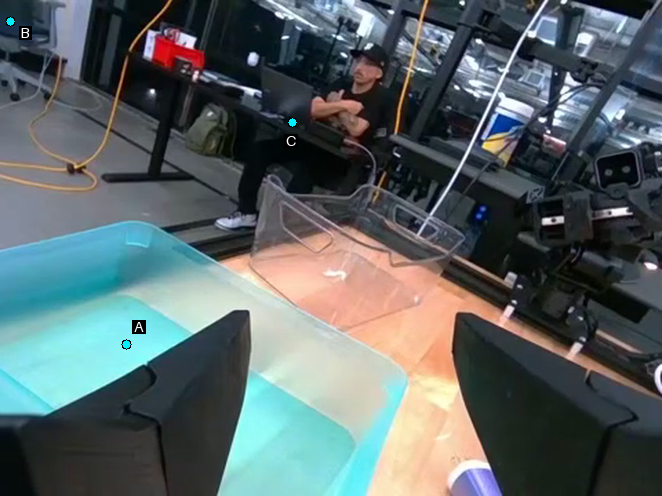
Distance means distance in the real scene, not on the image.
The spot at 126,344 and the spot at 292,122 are 2.02 meters apart.
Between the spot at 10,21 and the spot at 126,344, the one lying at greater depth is the spot at 10,21.
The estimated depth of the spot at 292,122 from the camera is 2.22 meters.
